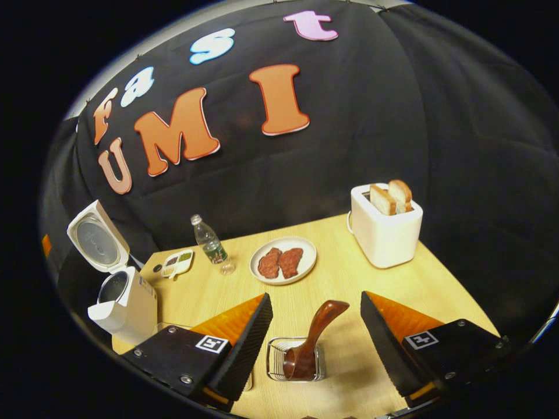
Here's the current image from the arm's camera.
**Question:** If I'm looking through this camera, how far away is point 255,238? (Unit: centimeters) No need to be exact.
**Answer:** Maybe 75 centimeters.

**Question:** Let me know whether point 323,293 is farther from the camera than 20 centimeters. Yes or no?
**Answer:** yes

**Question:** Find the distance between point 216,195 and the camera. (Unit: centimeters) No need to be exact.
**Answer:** The depth is 72 centimeters.

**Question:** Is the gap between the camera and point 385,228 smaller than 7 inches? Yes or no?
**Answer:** no

